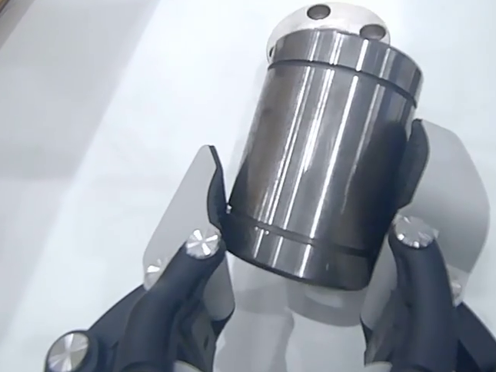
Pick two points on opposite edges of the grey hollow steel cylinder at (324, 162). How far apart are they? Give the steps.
True size ~ 7.2 cm
Edges: (290, 278), (362, 37)
Size in the image = sqrt((362 - 290)**2 + (278 - 37)**2) = 252 px
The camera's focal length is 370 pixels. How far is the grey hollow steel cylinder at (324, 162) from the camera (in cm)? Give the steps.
Distance = focal length * true size / size in the image = 370 * 7.2 / 252 = 10.6 cm
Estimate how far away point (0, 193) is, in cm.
19.0
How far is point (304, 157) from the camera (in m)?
0.106
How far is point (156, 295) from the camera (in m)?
0.078
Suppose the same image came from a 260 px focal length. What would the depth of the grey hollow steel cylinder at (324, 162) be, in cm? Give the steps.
Distance = focal length * true size / size in the image = 260 * 7.2 / 252 = 7.4 cm
